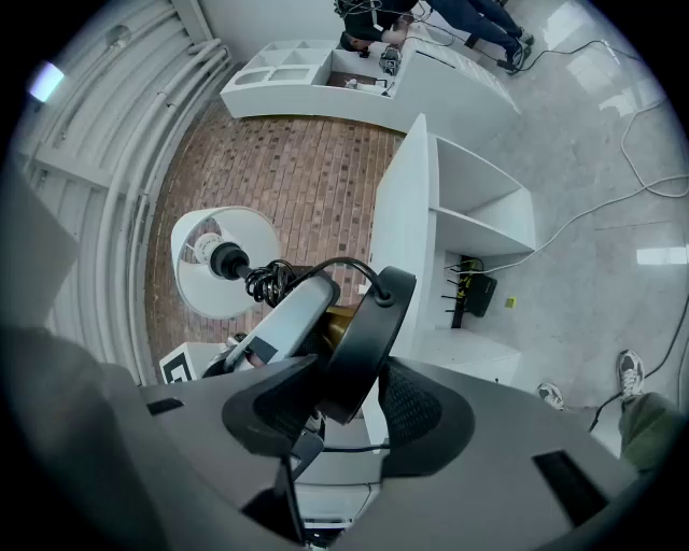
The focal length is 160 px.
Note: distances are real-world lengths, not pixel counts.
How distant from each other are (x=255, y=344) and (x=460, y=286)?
1.209 m

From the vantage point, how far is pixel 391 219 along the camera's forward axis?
0.686 meters

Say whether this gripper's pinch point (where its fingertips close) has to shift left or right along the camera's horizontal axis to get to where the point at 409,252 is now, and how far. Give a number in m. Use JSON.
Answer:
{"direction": "right", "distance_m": 0.202}

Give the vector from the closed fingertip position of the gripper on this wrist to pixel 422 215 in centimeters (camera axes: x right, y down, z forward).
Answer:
(22.4, -23.0, 32.8)

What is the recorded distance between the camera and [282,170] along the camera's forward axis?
0.923m

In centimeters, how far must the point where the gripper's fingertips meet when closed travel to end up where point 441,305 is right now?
105.8

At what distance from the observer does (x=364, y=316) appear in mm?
96

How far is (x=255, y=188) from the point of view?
90.5 centimetres

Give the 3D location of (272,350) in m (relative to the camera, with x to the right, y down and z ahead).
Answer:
(-0.050, 0.049, 0.097)

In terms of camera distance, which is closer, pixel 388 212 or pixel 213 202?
pixel 388 212

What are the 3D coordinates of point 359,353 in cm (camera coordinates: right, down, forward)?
(0.7, 4.6, 9.1)

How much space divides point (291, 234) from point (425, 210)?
77.2 centimetres

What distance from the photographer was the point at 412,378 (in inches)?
2.88

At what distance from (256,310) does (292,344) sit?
0.990 metres

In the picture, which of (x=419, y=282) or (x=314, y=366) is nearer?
(x=314, y=366)

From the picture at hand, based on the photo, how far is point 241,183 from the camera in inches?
35.08

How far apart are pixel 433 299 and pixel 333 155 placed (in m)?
1.163

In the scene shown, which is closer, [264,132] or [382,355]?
[382,355]

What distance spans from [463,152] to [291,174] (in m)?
0.965

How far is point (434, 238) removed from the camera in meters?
0.418

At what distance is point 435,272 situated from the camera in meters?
0.941

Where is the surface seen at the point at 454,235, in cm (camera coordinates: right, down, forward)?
(46.4, -17.9, 62.3)

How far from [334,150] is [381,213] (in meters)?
0.617

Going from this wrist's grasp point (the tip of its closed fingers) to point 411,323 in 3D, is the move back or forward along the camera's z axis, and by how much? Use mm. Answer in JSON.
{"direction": "forward", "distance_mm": 299}

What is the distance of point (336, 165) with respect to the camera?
963mm

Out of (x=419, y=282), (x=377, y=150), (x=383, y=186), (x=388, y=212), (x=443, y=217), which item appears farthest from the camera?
(x=377, y=150)

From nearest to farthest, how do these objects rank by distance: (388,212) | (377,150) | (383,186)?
(388,212) < (383,186) < (377,150)
